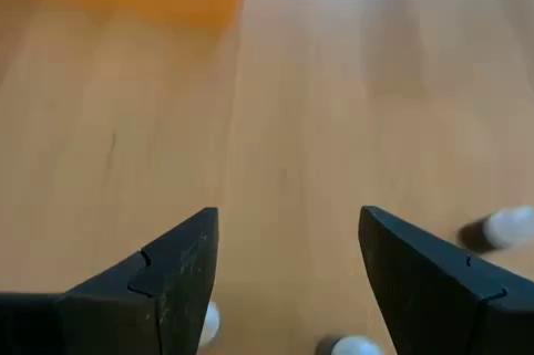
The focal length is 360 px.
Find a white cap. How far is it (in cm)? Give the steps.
Position in the image: (514, 226)
Edge pixels: (514, 208), (523, 242)
Apparent span = √((523 − 514)² + (242 − 208)²) = 35 px
True span ≈ 1.9 cm
Depth = focal length × true span ÷ apparent span = 360 × 1.9 ÷ 35 = 19.5 cm
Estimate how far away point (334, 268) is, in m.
0.190
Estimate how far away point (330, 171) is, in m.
0.218
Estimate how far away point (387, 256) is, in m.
0.086
